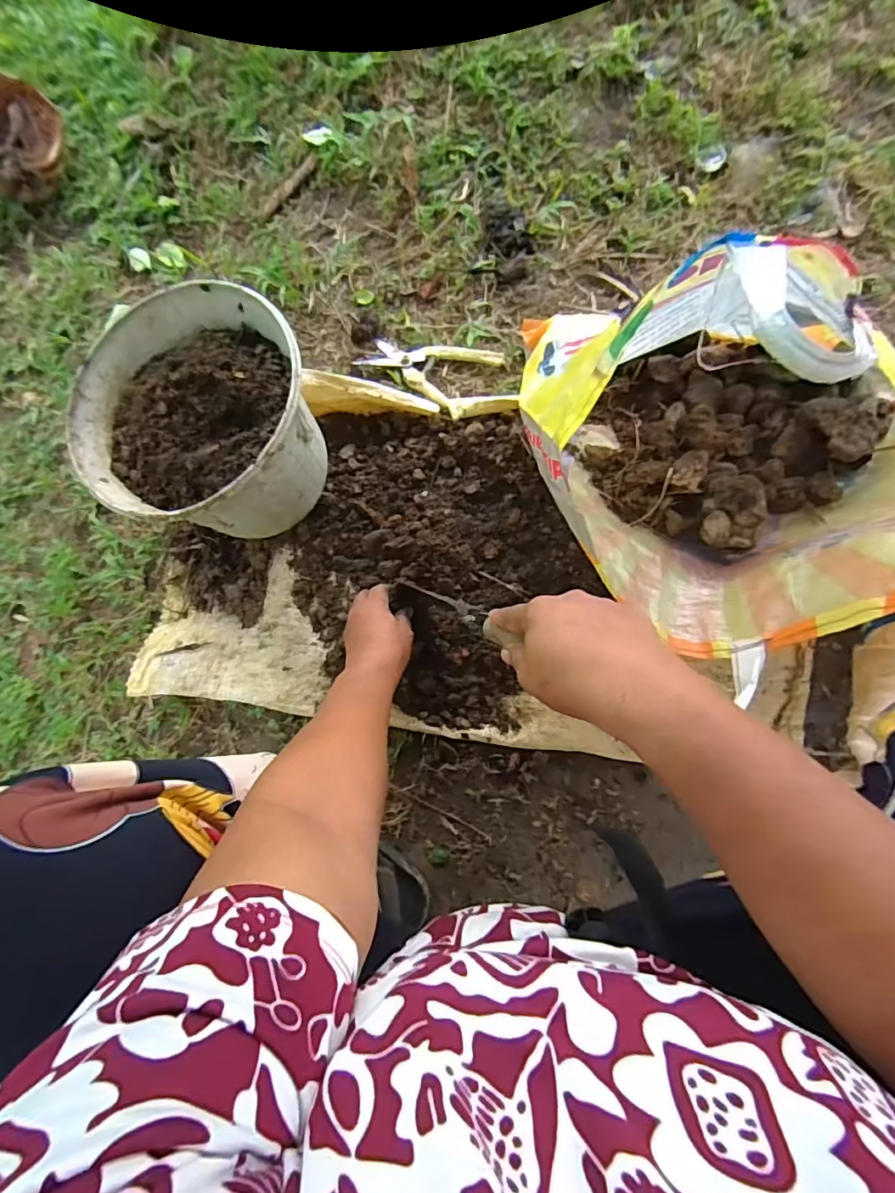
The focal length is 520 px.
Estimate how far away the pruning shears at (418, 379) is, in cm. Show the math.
Edges: (355, 361), (516, 406)
Actual span across the view ≈ 20.8 cm
Span in pixels = √((516 − 355)² + (406 − 361)²) = 167 px
Depth = focal length × actual span / span in pixels = 520 × 20.8 / 167 = 64.8 cm
